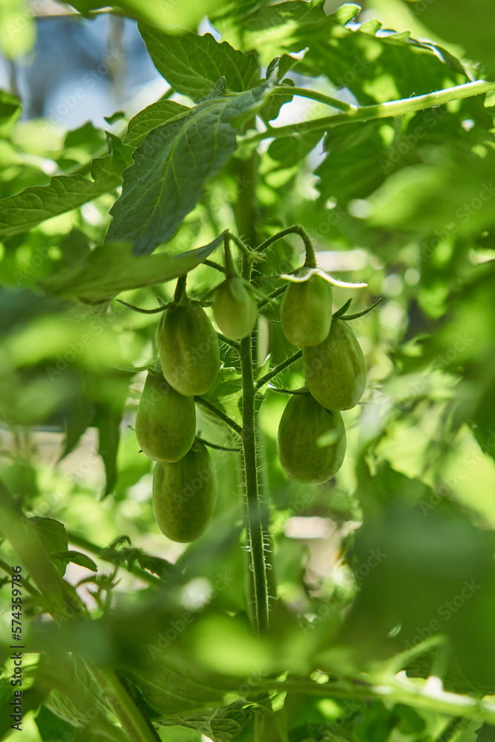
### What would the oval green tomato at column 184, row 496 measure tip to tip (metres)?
0.040

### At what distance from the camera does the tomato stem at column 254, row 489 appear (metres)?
0.352

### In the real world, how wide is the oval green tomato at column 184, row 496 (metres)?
0.026

